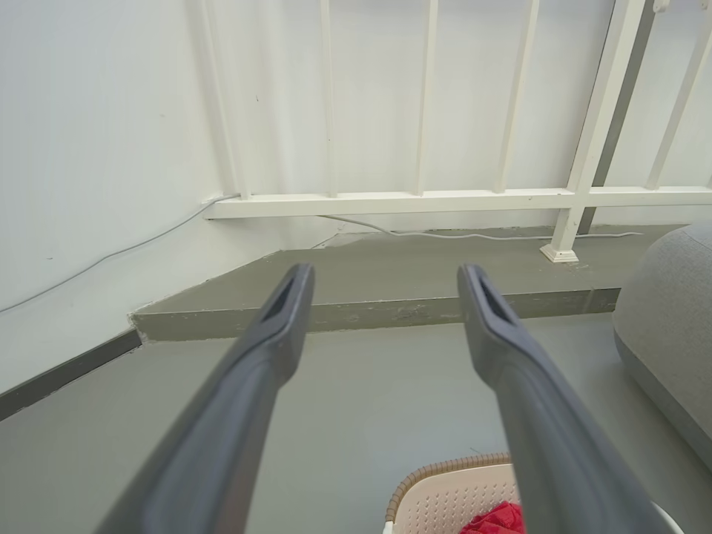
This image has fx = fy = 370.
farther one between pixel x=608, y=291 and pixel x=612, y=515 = Pixel x=608, y=291.
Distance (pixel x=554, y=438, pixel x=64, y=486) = 72.4 cm.
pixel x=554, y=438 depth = 6.5 cm.
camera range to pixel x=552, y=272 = 85.7 cm.
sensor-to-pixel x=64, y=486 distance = 53.6 cm.
